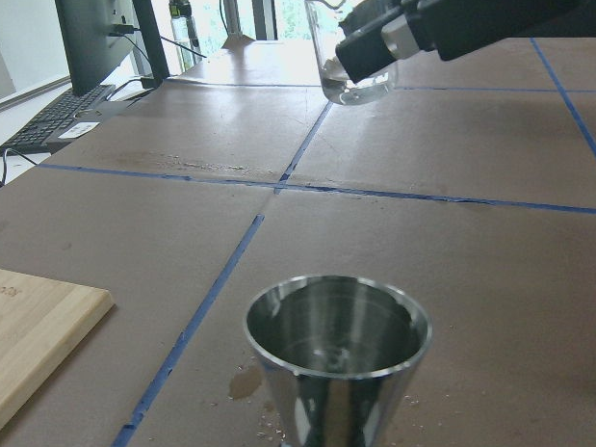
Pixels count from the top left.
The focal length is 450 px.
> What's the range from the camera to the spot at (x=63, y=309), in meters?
about 0.392 m
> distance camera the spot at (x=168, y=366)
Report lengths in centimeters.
about 35.6 cm
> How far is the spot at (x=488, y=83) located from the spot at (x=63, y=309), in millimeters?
about 810 mm
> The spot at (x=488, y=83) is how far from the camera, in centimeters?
about 85.5 cm
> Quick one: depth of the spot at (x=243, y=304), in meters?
about 0.408 m
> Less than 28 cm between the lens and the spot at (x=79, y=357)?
no
